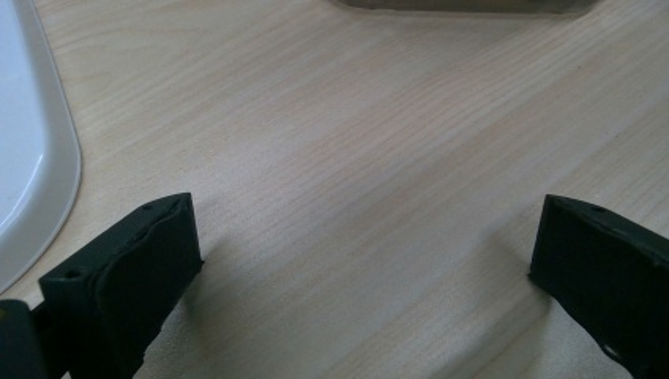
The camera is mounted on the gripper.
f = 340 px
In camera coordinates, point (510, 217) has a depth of 10.7 centimetres.
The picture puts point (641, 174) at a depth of 11.2 centimetres.
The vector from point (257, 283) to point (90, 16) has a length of 13.9 centimetres.
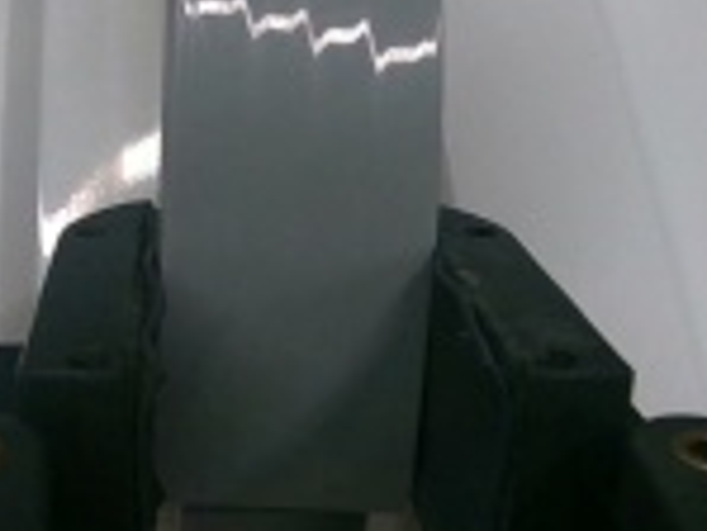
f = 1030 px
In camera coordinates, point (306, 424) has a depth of 10.5 centimetres.
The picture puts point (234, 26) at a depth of 10.0 centimetres.
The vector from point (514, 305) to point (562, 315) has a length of 0.4 centimetres.
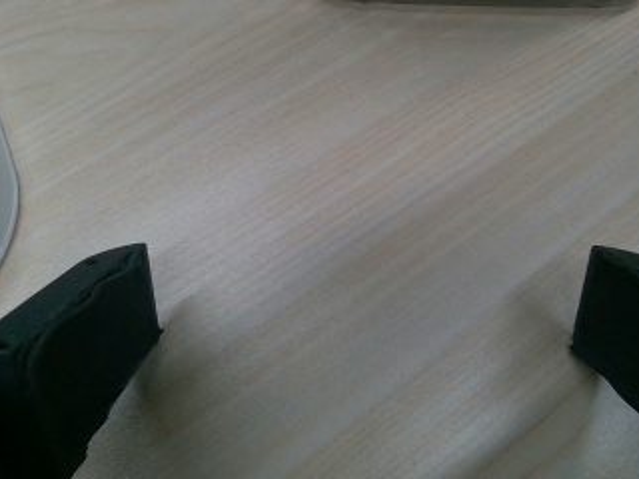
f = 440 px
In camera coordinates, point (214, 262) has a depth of 11.0 centimetres.
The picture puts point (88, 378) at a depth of 6.6 centimetres.
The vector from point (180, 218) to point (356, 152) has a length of 5.2 centimetres.
